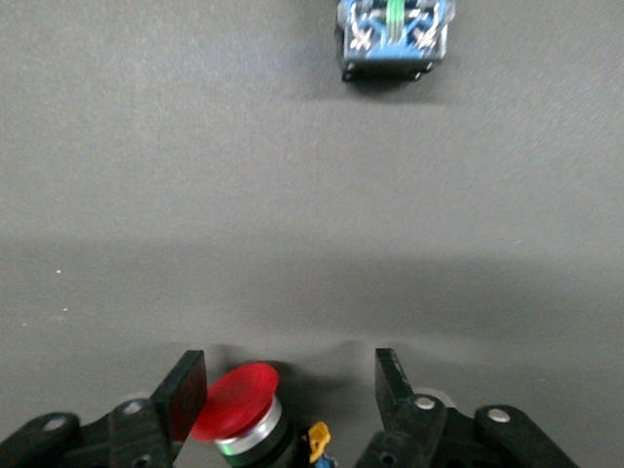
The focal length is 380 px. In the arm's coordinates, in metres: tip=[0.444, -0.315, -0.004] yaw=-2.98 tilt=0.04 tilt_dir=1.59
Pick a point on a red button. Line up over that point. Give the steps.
Red button: pixel (236, 402)
Going straight down, the gripper lands at: (292, 375)
Offset right in the image ≈ -0.020 m
Offset up in the image ≈ 0.003 m
Image right, in the arm's axes = (cos(yaw), sin(yaw)) = (cos(-2.98), sin(-2.98)) = (-0.987, -0.161)
Image up, in the arm's axes = (-sin(yaw), cos(yaw)) = (0.161, -0.987)
Move = offset right · image right + offset up · image up = -0.020 · (-0.987, -0.161) + 0.003 · (0.161, -0.987) = (0.020, 0.000) m
Target = tip + move = (0.444, -0.315) + (0.020, 0.000) = (0.464, -0.315) m
Distance to move = √(0.020² + 0.000²) = 0.02000 m
Lined up before moving (within 0.02 m)? 0.02000 ≥ 0.02, so no
